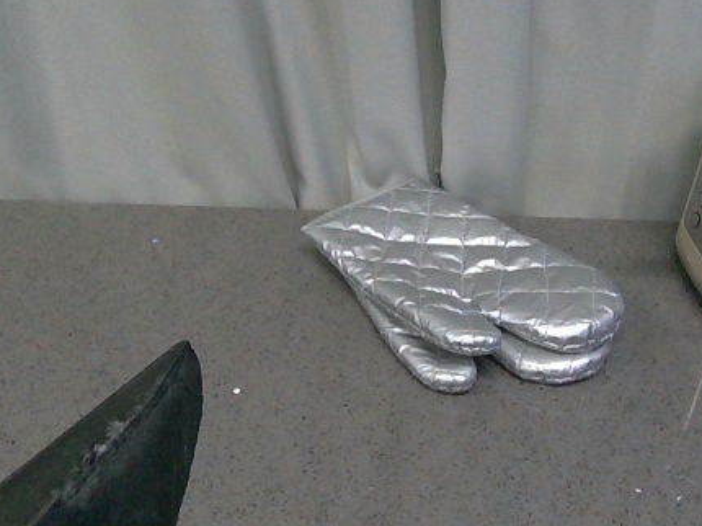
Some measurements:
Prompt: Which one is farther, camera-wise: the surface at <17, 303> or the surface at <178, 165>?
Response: The surface at <178, 165>

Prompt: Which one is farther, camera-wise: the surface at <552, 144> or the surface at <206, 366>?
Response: The surface at <552, 144>

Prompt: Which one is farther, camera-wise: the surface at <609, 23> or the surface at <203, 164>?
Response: The surface at <203, 164>

